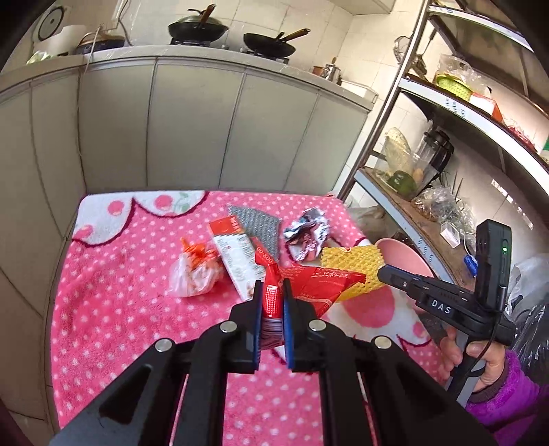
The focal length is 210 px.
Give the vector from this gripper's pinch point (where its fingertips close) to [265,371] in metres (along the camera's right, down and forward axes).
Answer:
(-0.007, 0.106, 0.053)

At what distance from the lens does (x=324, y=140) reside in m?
1.12

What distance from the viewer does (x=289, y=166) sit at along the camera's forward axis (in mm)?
1186

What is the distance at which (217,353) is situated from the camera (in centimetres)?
6.1

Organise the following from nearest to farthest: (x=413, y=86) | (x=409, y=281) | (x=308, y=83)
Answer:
(x=409, y=281), (x=413, y=86), (x=308, y=83)

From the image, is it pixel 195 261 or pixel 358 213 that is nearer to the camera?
pixel 195 261

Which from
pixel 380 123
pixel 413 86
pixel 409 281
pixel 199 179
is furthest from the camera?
pixel 199 179

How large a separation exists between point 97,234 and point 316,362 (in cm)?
30.6

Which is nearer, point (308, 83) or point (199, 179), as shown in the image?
point (308, 83)

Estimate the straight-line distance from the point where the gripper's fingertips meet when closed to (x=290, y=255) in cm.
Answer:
19.0

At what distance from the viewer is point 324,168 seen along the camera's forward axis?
4.191 feet

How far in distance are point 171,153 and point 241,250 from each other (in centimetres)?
88.0

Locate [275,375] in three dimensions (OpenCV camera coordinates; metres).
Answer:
(0.002, 0.146, 0.183)

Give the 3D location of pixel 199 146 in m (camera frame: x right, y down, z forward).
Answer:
(-0.356, -0.420, 0.917)

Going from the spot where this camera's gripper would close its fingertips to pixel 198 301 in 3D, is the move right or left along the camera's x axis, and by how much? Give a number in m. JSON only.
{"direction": "left", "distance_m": 0.083}

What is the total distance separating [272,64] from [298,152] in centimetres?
52.4

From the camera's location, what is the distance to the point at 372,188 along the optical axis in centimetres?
65.2

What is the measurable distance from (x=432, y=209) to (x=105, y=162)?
1.40 meters

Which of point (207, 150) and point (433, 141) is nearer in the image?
point (433, 141)

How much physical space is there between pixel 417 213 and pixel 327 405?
70.0 cm

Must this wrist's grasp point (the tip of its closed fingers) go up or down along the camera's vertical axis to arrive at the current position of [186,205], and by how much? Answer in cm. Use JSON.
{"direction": "up", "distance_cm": 7.9}

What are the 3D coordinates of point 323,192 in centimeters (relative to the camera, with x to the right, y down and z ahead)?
(35.1, -28.4, 143.4)

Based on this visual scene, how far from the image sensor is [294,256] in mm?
318

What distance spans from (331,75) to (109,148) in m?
1.34

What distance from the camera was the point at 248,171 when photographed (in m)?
1.12

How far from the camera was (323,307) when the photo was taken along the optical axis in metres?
0.14

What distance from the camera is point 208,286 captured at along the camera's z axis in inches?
8.39
